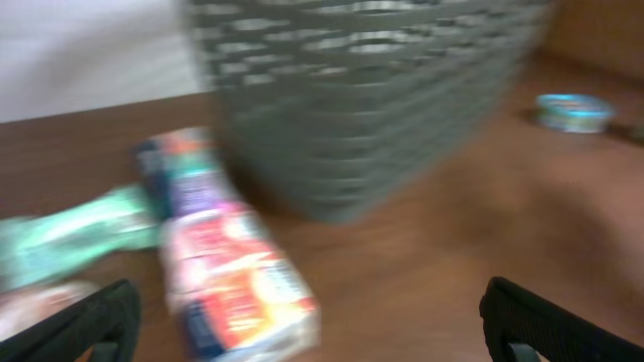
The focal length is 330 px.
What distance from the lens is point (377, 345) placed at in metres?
0.244

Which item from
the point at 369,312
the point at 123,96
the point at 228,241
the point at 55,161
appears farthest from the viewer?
the point at 123,96

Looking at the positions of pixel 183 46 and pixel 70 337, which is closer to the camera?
pixel 70 337

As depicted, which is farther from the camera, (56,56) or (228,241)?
(56,56)

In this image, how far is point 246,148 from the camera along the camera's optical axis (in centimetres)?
34.6

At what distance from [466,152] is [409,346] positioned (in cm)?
30.8

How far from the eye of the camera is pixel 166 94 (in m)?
0.567

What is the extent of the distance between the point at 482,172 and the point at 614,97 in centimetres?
46.2

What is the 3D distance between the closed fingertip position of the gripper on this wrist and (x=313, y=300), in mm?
189

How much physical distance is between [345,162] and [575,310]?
23.1cm

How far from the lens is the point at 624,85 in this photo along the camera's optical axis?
700 mm

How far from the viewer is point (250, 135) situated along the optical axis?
32.2 centimetres

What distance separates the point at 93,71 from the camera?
50.0cm

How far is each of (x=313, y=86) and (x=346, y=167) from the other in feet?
0.250

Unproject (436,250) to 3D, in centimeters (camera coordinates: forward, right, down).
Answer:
(31.9, 11.1, 6.8)

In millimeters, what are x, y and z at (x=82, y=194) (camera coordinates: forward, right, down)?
(365, -271, 14)

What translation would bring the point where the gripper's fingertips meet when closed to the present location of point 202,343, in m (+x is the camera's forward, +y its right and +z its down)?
(0.096, -0.070, 0.062)

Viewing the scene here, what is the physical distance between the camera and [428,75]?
26.9 cm

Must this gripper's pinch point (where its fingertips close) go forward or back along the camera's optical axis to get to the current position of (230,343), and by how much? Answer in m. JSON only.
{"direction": "forward", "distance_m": 0.096}

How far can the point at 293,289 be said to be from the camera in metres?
0.219

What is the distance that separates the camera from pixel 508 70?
0.413 m

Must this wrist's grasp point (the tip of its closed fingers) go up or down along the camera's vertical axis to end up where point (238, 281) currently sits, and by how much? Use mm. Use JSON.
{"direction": "down", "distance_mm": 33}

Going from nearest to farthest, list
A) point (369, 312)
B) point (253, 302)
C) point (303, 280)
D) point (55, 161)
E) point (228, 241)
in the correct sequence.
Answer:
point (253, 302) → point (228, 241) → point (369, 312) → point (303, 280) → point (55, 161)

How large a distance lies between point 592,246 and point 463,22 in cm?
26.2

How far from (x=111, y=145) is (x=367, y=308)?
404 millimetres

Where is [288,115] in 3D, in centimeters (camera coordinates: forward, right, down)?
(26.0, -2.7, -5.3)

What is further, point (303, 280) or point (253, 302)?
point (303, 280)
